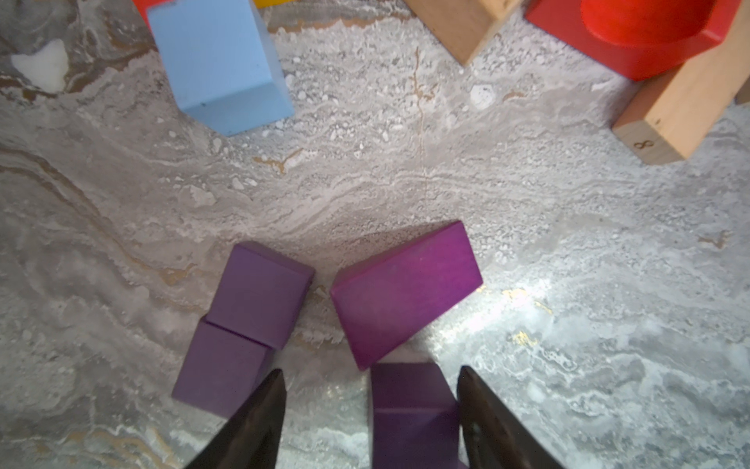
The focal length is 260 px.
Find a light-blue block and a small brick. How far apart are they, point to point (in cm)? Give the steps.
Light-blue block: pixel (219, 60), depth ≈ 7.9 cm
Small brick: pixel (410, 405), depth ≈ 9.0 cm
Offset across the image ≈ 11.9 cm
Depth offset = 9.0 - 7.9 = 1.1 cm
Distance = sqrt(offset across the image^2 + depth offset^2) = sqrt(11.9^2 + 1.1^2) = 12.0 cm
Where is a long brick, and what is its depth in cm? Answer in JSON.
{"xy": [405, 293], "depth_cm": 9.8}
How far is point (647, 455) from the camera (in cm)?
12.7
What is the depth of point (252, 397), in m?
0.079
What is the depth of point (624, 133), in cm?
11.3
